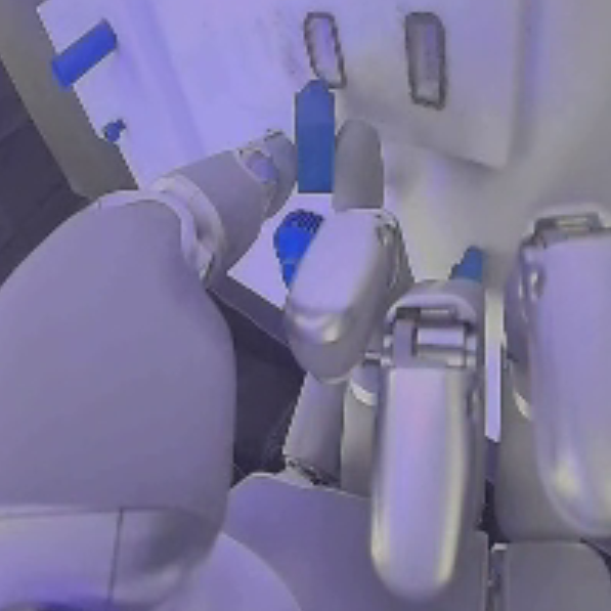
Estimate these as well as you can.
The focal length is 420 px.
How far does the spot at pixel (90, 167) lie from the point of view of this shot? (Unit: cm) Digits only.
47.5
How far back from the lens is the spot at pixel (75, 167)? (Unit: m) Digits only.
0.535
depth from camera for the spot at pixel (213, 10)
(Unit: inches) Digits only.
6.0
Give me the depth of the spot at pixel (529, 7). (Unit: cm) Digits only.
8.5
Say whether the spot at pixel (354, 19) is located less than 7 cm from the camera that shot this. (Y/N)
N
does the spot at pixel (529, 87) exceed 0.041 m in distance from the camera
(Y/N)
Y
